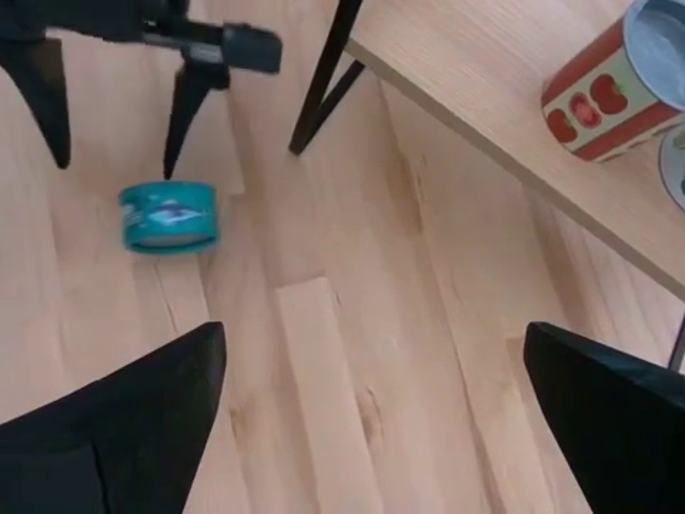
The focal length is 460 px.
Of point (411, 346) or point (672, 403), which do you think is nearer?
point (672, 403)

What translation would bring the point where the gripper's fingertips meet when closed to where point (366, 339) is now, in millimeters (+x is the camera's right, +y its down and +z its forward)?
(9, 45, 254)

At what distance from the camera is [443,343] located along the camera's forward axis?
14.89 inches

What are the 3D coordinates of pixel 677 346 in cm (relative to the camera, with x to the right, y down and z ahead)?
(31.5, 8.4, 43.2)

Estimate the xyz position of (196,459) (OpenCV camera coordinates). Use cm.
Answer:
(-2.8, 3.9, 8.8)

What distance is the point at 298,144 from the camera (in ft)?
1.22

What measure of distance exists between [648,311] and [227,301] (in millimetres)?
385

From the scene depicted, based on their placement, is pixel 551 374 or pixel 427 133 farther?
pixel 427 133

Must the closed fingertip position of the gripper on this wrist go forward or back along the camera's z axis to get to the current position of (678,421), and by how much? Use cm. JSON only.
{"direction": "back", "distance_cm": 4.3}

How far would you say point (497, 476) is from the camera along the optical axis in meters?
0.36

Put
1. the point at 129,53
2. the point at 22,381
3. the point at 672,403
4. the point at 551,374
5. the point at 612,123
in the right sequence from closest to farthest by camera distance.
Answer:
the point at 672,403 → the point at 551,374 → the point at 612,123 → the point at 22,381 → the point at 129,53

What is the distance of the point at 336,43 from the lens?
0.813 feet

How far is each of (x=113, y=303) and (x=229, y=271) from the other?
83 millimetres

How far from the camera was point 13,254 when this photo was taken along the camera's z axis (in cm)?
31.3

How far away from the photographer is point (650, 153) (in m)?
0.28

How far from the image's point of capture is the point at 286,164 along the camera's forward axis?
1.241 ft

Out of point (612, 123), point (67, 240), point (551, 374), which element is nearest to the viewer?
point (551, 374)

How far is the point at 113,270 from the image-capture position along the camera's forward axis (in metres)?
0.33

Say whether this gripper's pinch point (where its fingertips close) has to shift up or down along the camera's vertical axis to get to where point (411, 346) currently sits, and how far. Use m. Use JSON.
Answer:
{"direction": "down", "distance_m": 0.052}

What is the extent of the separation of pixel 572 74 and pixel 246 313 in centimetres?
25.9

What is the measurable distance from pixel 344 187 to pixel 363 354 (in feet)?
0.45

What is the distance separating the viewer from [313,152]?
0.39m

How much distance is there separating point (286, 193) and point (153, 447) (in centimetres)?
31.3

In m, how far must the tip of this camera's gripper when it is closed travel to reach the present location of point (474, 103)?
0.19

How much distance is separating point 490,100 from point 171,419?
24.5 centimetres

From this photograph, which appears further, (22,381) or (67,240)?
(67,240)

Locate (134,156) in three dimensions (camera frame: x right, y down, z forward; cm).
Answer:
(-15.8, -7.7, 35.0)
